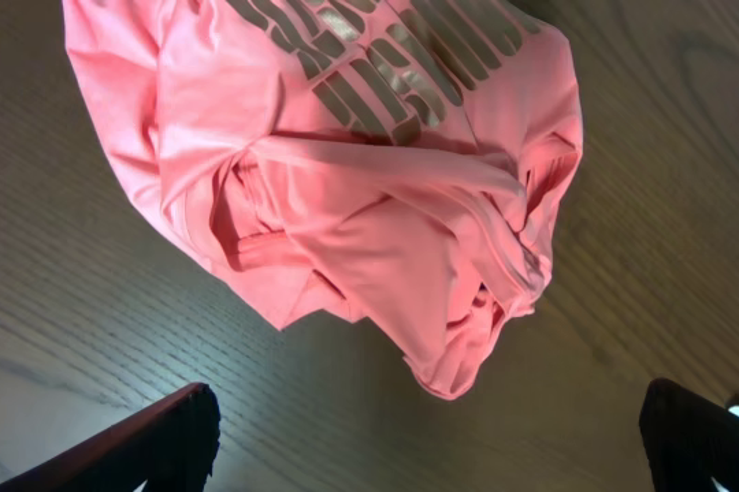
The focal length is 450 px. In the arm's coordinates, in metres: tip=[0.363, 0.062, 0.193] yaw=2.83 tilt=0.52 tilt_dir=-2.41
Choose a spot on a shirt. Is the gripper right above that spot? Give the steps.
Shirt: at (363, 205)
Where the gripper would land: (335, 299)
Error right in the picture: about 0.016 m
Error up in the picture: about 0.057 m
Picture right, in the arm's axes = (cos(yaw), sin(yaw)) = (cos(2.83), sin(2.83)) = (-0.952, 0.307)
Picture up, in the arm's axes = (-sin(yaw), cos(yaw)) = (-0.307, -0.952)
Move = error right * picture right + error up * picture up = 0.016 * (-0.952, 0.307) + 0.057 * (-0.307, -0.952) = (-0.033, -0.049) m
Target = tip + move = (0.363, 0.062) + (-0.033, -0.049) = (0.330, 0.013) m
Length of the move = sqrt((-0.033)^2 + (-0.049)^2) = 0.059 m
Lined up (within 0.02 m)? 0.059 >= 0.02, so no
